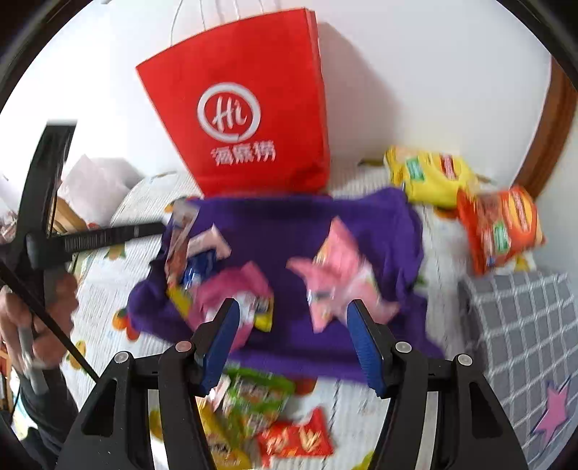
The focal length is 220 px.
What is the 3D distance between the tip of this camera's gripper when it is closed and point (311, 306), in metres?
0.10

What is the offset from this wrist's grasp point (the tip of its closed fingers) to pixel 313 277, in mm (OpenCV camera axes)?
(19, -6, 90)

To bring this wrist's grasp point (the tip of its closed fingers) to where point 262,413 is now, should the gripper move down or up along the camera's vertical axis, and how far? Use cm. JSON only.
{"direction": "down", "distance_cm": 11.2}

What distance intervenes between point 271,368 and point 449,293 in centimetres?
22.2

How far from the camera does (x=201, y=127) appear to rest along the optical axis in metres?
0.25

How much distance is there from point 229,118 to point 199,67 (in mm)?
82

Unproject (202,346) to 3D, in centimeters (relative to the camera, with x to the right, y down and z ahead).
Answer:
(-3.5, 3.8, 7.4)

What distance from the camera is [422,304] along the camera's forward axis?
0.19m

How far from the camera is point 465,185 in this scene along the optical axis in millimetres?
267

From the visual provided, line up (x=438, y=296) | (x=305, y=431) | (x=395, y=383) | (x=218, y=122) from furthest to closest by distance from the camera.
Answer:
(x=218, y=122)
(x=438, y=296)
(x=305, y=431)
(x=395, y=383)

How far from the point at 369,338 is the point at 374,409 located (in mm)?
159

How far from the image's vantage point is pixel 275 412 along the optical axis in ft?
0.54

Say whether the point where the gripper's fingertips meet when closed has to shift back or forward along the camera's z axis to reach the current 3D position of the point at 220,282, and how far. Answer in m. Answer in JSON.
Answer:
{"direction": "forward", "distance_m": 0.078}

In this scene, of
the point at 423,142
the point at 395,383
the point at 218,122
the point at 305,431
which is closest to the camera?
the point at 395,383

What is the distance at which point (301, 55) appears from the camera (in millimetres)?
166

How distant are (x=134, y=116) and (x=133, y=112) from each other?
0.039 feet

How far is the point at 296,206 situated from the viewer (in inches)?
11.69

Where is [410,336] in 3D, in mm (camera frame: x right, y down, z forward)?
(111, 85, 179)

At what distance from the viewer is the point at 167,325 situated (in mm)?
228

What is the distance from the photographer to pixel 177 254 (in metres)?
0.25

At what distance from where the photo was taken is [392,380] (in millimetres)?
62

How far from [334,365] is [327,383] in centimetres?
3.7

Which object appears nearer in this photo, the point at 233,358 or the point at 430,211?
the point at 233,358

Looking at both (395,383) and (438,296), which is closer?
(395,383)

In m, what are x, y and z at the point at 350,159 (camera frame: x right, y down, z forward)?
(0.109, -0.165, 0.391)

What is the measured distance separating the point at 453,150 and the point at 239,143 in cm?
39.0
